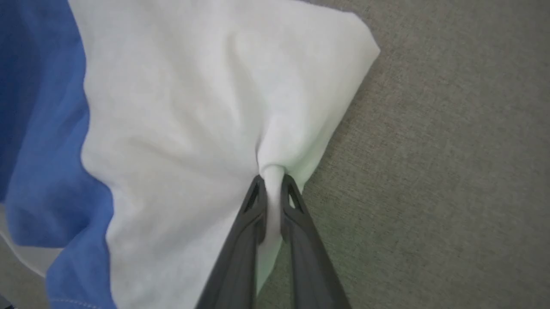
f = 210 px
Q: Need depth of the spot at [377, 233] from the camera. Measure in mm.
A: 123 millimetres
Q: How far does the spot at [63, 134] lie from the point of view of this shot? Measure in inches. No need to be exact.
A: 5 inches
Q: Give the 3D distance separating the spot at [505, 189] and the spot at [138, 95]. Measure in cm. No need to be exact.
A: 23 centimetres
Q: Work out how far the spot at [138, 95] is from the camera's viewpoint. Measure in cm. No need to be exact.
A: 12 centimetres
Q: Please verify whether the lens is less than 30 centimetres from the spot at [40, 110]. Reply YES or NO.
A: YES
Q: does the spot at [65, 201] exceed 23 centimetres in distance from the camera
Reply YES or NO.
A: NO
